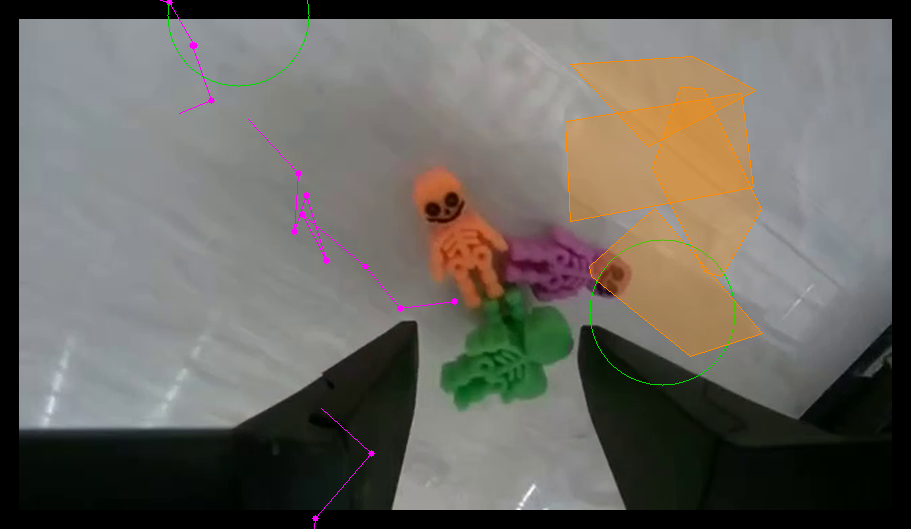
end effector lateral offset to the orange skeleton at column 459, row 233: left 1.0 cm
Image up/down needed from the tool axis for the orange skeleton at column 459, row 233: up
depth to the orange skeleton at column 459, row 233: 10.3 cm
